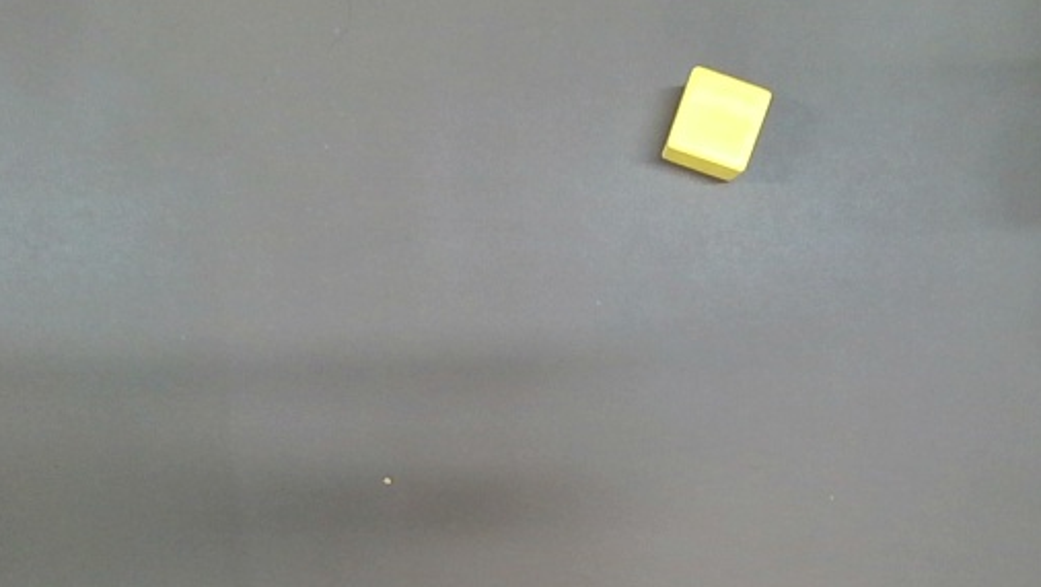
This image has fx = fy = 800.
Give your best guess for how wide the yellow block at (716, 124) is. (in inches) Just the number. 2.0
